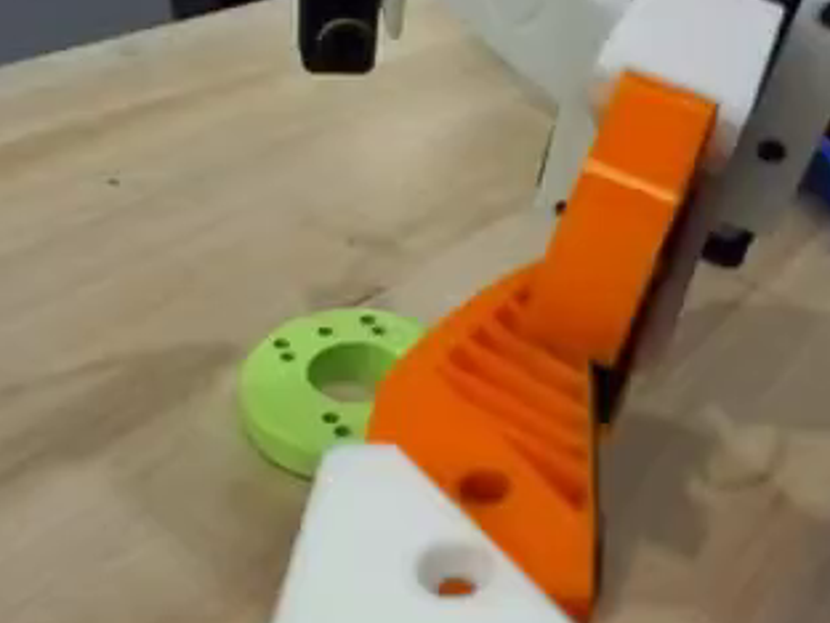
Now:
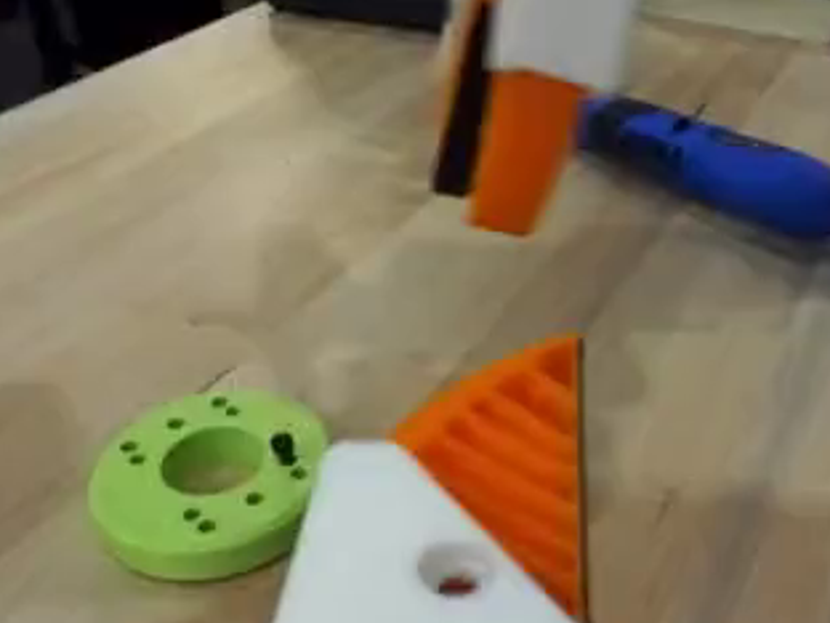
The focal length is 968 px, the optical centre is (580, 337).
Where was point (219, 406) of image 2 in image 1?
[367, 323]
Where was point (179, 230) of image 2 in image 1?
[348, 153]
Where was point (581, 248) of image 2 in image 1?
hidden
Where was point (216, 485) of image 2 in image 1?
[354, 396]
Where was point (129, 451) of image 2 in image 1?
[281, 347]
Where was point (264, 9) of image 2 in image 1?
out of view
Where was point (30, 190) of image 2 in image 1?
[217, 91]
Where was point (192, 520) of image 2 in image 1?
[330, 423]
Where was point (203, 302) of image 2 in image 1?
[361, 224]
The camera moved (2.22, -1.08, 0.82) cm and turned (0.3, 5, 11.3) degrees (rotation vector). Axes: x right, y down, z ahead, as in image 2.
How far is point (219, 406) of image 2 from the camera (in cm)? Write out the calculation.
Same point in image 1: (367, 323)
Lens distortion: small
Without the rotation = (367, 323) rotated by (-0.3, -5, -11.3) degrees = (279, 379)
Shift in x = 279 - 219 = 60 px
Pixels from centre = 279 - 580 = -301 px
Depth = (focal length · move right - pixels from centre · move ahead) / shift = (968 · 2.22 - (-301) · 0.82) / 60 = (2148.96 - (-246.82)) / 60 = 2395.78 / 60 = 39.9 cm
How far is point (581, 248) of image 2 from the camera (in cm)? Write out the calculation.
Same point in image 1: hidden, so can't triangulate
Depth ≈ 54.5 cm
